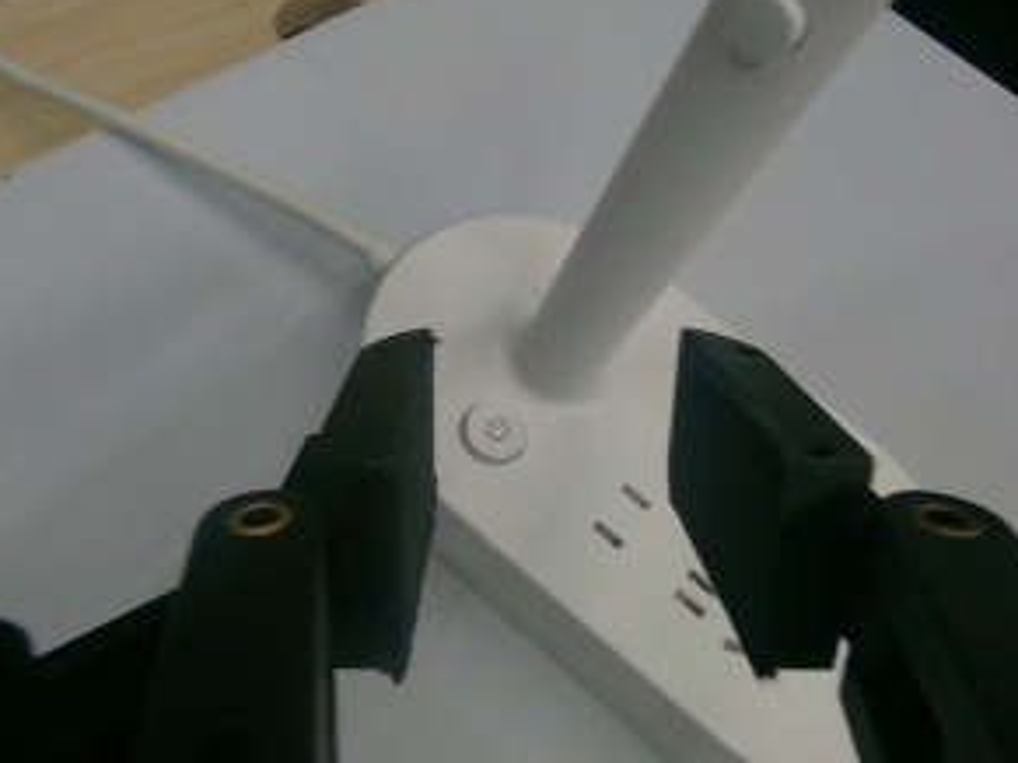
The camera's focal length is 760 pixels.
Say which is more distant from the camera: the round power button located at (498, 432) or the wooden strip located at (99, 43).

wooden strip

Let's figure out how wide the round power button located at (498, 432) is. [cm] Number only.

1.6

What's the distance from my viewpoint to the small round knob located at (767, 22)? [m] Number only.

0.102

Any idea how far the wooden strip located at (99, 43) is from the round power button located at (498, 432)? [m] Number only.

0.220

